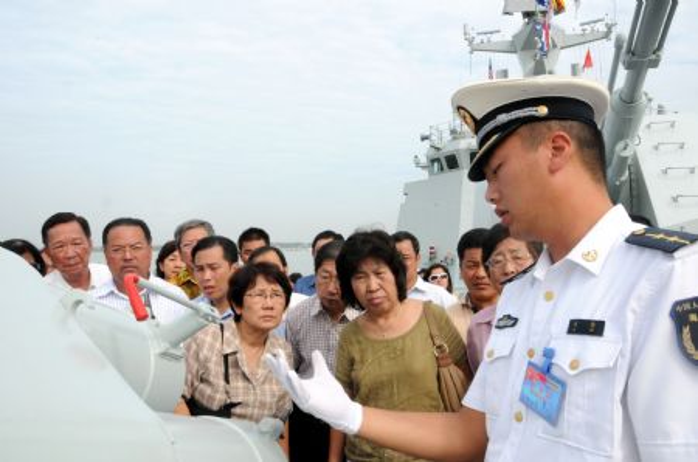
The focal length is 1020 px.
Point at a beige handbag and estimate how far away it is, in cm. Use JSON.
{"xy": [445, 369], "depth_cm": 261.7}
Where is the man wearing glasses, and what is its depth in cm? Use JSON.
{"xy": [134, 262], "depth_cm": 358.0}
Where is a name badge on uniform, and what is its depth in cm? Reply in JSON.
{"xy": [543, 389], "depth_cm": 172.1}
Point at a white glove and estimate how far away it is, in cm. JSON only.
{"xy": [318, 393], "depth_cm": 192.6}
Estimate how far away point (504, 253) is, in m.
2.894
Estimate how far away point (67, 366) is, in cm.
166.6
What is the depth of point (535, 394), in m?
1.738
